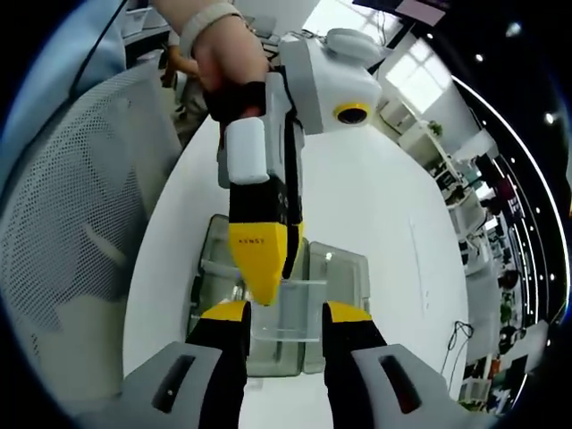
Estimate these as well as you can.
> What's the depth of the divider at (291, 307) in this frame? Use mm. Number only.
207
> Tell me the distance from the viewpoint to pixel (289, 137). Use mm. Number only.
138
> Pixel (289, 137) from the divider at (291, 307), distance? Use mm. Number only.
183
> How much distance separates the camera from pixel (197, 305)? Use mm. Number only.
142
> How far does pixel (191, 153) lie from the point of view of this shot? Use mm. Number only.
258
> Estimate how far from the lens pixel (345, 141) is. Use mm. Number only.
486
> Give me the range from the camera to pixel (261, 113). Use mm. Number only.
87
> how much farther is pixel (149, 245) compared to pixel (278, 138)
Use mm. Number only.
85
